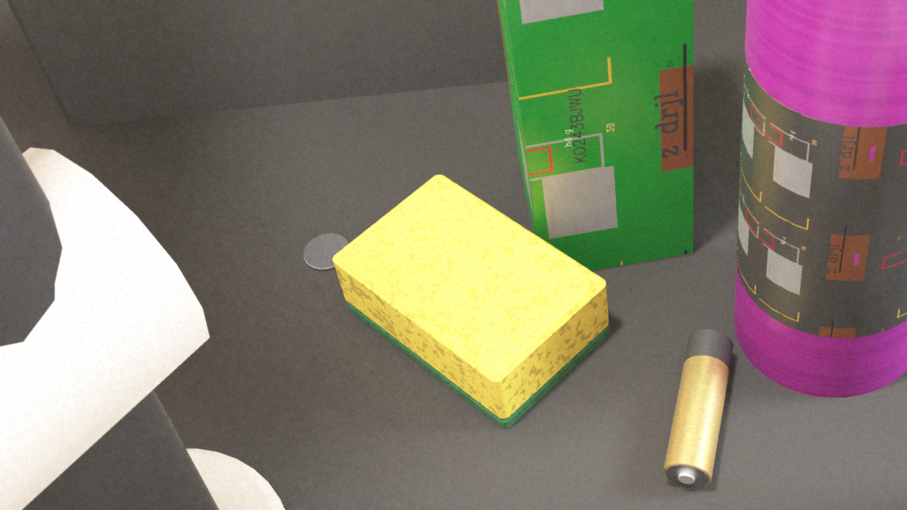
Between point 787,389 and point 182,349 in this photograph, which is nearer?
point 182,349

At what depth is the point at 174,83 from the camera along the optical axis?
0.67 meters

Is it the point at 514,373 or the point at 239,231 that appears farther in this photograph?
the point at 239,231

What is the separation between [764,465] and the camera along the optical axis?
1.642 feet

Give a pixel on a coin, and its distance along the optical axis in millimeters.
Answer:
[324, 251], 604 millimeters

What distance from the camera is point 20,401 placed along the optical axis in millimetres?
334

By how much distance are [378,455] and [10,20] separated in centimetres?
39.7

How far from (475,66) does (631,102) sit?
17.2 cm

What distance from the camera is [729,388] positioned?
1.725 feet

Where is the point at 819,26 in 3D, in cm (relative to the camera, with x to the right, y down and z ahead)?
(10.9, -6.8, 38.3)

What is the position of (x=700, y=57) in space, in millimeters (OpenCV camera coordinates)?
(126, -101, 659)

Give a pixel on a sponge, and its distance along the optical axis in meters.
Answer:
(474, 298), 0.529 meters

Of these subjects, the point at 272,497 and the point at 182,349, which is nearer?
the point at 182,349

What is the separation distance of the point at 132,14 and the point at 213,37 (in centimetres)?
4.1

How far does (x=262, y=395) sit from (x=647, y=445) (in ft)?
0.55

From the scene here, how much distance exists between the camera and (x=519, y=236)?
54.8cm

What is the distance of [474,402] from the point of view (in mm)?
533

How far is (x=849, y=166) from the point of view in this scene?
0.42 meters

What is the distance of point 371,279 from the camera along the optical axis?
543 millimetres
